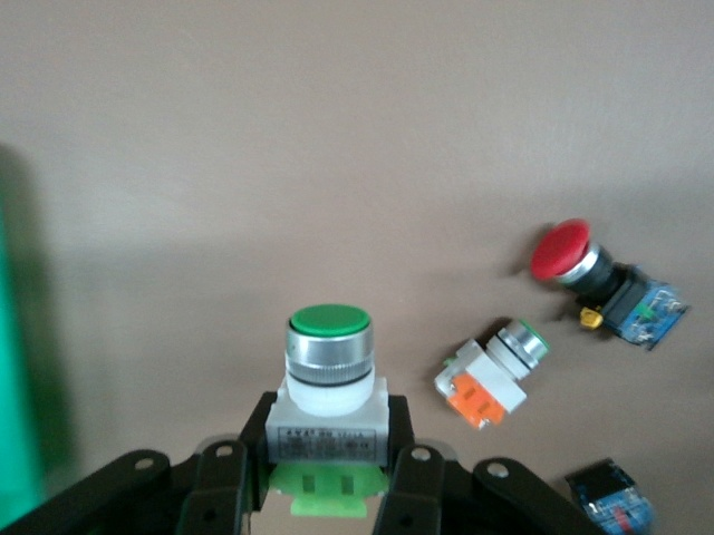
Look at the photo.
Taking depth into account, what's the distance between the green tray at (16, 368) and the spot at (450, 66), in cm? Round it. 31 cm
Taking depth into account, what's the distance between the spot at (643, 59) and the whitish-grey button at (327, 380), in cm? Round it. 25 cm
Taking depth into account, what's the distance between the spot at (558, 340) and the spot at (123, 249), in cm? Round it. 27 cm
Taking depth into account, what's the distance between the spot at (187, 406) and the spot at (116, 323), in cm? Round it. 7 cm
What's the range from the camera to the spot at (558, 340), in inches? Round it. 10 in
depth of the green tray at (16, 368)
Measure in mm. 256 mm
